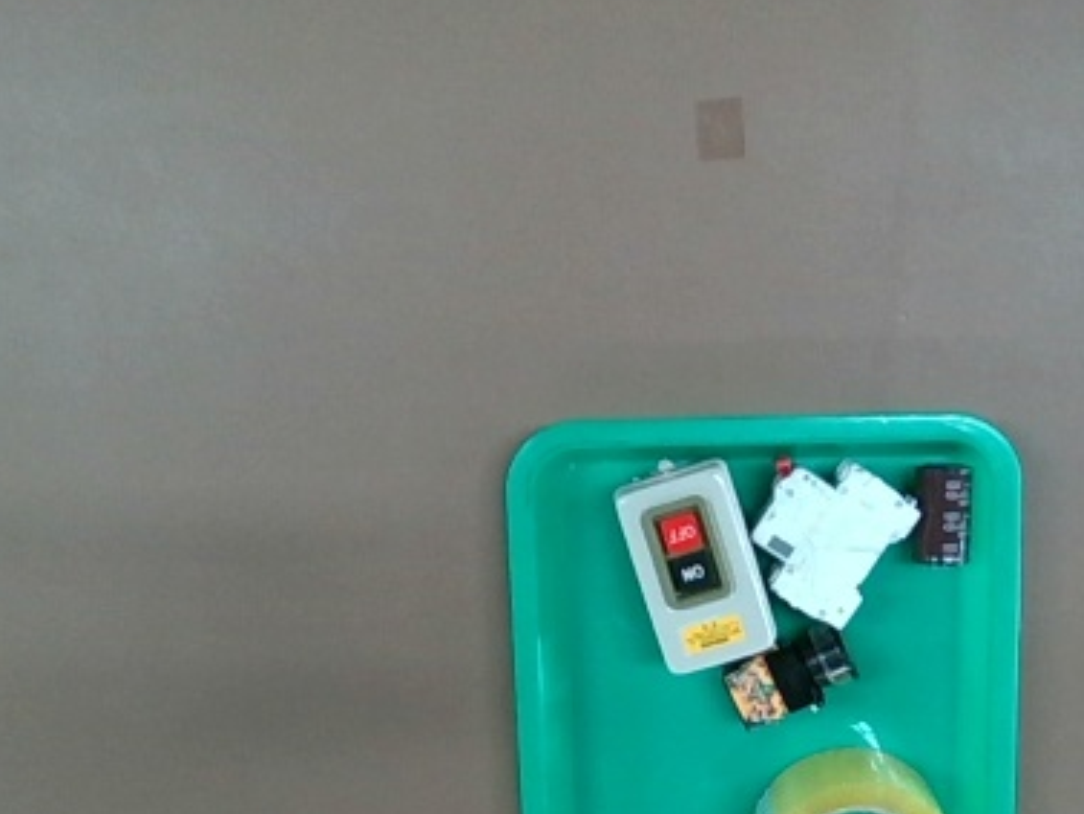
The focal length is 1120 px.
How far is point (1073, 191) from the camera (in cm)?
56.8
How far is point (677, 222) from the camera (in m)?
0.573
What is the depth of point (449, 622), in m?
0.609
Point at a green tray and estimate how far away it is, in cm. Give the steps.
Position in the image: (639, 766)
Edge pixels: (518, 716), (1016, 716)
Size in pixels = 1016 - 518 = 498 px
Real size: about 26.5 cm
Distance = focal length * real size / size in pixels = 1120 * 26.5 / 498 = 59.6 cm
